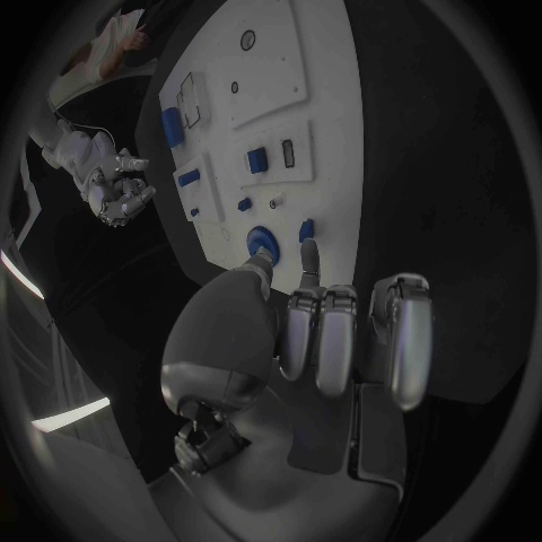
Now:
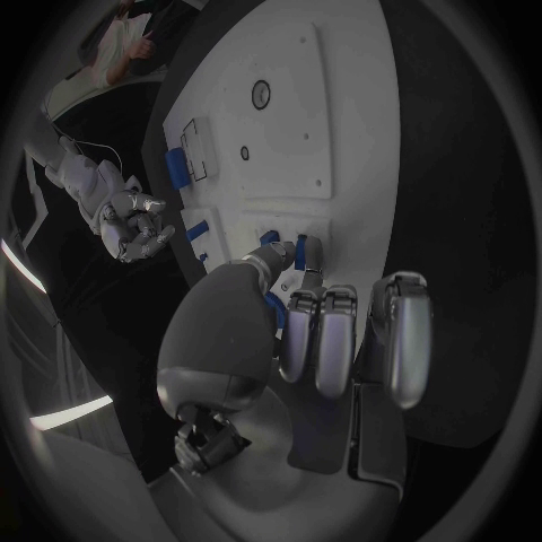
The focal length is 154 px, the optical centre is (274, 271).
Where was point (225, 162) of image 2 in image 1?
[217, 104]
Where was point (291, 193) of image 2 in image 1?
[274, 106]
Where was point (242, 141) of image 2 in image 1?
[232, 78]
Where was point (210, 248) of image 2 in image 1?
[201, 200]
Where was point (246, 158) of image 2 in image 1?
[236, 91]
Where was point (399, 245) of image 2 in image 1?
[373, 128]
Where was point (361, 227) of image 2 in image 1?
[337, 119]
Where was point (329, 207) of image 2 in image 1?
[307, 110]
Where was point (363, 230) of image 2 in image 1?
[338, 122]
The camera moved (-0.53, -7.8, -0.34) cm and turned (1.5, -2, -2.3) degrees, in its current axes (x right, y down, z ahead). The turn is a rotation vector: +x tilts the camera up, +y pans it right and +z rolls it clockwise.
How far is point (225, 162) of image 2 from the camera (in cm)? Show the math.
In image 1: (217, 104)
Lens distortion: too large to triangulate
Depth by eye ≈ 17.3 cm
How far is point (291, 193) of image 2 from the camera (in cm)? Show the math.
In image 1: (274, 106)
Lens distortion: too large to triangulate
Depth by eye ≈ 13.1 cm
